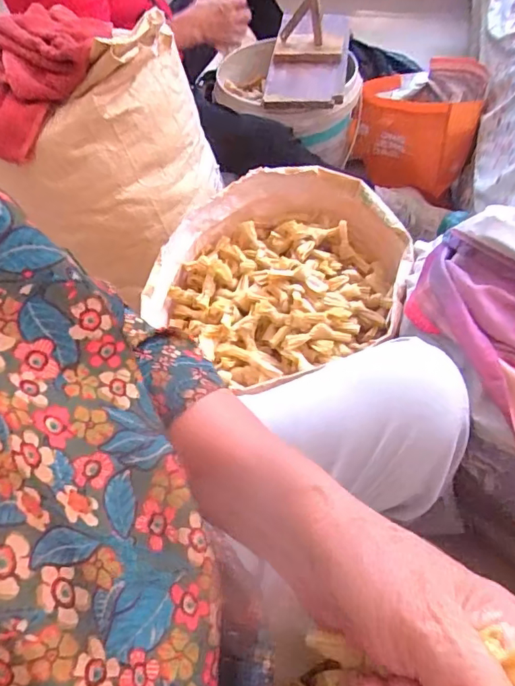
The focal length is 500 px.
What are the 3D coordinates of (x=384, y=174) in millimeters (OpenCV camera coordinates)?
(313, -416, 1238)

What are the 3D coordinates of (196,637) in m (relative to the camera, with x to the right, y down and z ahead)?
(-0.019, 0.091, 0.156)

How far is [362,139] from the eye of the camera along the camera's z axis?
120.6 centimetres

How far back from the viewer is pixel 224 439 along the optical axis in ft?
0.85

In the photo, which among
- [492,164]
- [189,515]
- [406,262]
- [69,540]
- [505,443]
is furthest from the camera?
[492,164]

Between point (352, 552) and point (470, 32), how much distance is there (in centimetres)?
211.2

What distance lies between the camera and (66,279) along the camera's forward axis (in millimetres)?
166

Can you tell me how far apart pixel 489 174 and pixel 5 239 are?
98.7cm

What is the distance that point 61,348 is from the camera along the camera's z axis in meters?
0.17

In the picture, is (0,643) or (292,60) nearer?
(0,643)

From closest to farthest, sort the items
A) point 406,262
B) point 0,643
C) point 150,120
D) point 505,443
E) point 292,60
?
point 0,643 → point 505,443 → point 406,262 → point 150,120 → point 292,60

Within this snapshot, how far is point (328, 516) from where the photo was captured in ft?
0.73

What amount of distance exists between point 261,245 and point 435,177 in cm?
67.0

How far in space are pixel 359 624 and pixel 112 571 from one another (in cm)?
10.2

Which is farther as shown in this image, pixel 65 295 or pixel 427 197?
pixel 427 197

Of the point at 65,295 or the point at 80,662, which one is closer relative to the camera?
the point at 80,662

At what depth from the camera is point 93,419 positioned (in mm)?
165

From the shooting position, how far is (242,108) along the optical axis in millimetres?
1044

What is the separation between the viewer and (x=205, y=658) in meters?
0.16

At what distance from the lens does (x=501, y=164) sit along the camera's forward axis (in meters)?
0.90

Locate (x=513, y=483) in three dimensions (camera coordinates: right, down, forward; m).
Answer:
(0.237, 0.130, 0.465)

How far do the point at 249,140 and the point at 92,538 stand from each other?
105.9 cm

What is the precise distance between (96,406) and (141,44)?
0.65 metres
